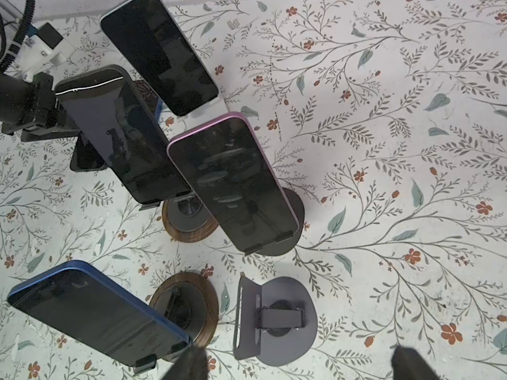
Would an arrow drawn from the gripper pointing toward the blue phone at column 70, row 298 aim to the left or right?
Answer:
left
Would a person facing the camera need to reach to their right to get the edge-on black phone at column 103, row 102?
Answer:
yes
